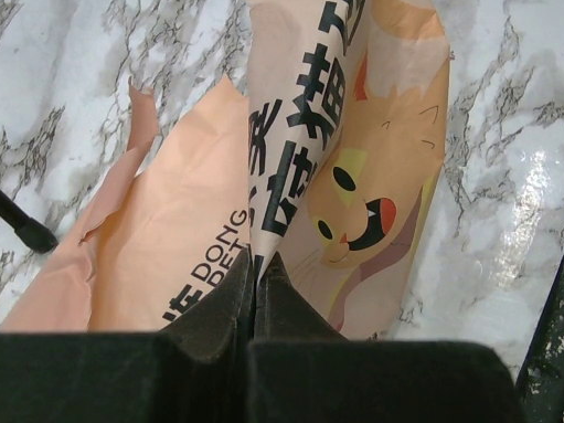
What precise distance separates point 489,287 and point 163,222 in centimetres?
20.0

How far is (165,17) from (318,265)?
0.913 feet

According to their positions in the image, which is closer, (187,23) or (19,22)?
(187,23)

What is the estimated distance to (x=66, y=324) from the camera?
15.8 cm

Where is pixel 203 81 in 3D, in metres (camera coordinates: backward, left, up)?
(-0.331, 0.060, 0.100)

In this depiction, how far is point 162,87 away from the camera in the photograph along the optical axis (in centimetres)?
33.7

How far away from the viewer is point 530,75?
28.4cm

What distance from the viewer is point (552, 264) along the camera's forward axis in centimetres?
25.7

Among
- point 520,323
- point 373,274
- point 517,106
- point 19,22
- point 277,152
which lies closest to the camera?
point 277,152

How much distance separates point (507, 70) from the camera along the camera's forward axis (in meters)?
0.29

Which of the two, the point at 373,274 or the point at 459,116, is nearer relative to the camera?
the point at 373,274

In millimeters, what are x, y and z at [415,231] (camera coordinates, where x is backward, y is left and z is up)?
(-212, -65, -10)

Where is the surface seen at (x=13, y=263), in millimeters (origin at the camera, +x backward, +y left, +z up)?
(-328, 205, -40)

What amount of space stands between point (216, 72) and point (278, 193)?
242mm

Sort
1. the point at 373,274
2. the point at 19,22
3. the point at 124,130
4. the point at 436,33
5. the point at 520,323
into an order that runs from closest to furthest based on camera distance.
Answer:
the point at 436,33, the point at 373,274, the point at 520,323, the point at 124,130, the point at 19,22

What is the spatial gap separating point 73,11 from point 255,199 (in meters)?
0.35

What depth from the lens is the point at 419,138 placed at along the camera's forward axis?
0.642 feet

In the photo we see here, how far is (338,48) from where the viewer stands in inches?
4.89

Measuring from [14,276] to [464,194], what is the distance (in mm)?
329

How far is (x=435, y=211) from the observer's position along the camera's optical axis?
0.908ft

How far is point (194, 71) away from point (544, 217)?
0.27 m

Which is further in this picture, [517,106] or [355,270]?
[517,106]

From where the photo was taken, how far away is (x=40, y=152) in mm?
345
